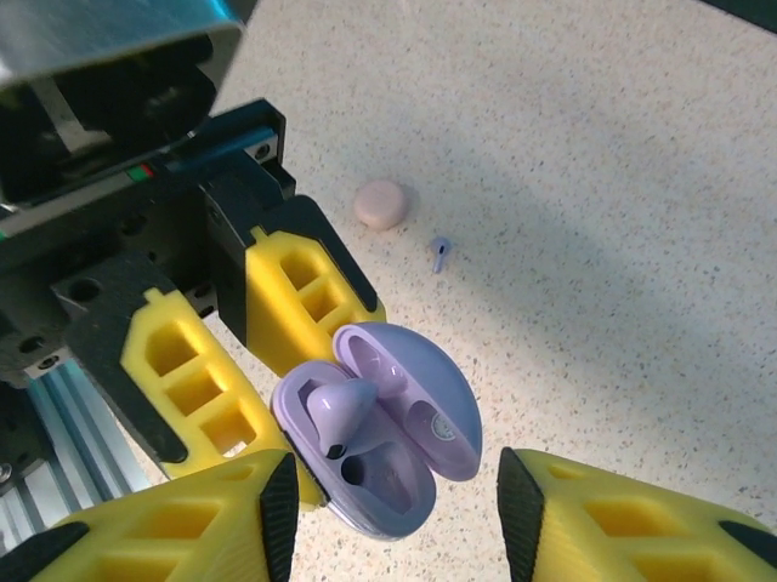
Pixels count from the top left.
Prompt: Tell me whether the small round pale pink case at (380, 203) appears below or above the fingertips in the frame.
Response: above

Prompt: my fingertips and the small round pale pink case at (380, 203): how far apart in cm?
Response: 35.3

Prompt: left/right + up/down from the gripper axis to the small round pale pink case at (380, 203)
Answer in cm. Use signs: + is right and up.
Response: [-1.2, -4.2]

